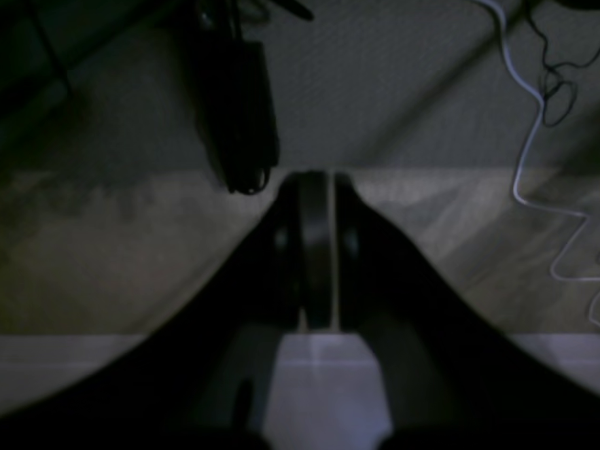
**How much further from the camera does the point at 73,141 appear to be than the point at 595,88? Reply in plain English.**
Close to 10.8 cm.

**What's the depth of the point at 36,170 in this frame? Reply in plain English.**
I'd say 76.5 cm.

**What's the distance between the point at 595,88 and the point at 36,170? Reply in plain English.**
About 104.8 cm.

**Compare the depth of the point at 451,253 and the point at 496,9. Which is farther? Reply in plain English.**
It would be the point at 451,253.

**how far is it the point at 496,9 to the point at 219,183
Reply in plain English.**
The distance is about 56.5 cm.

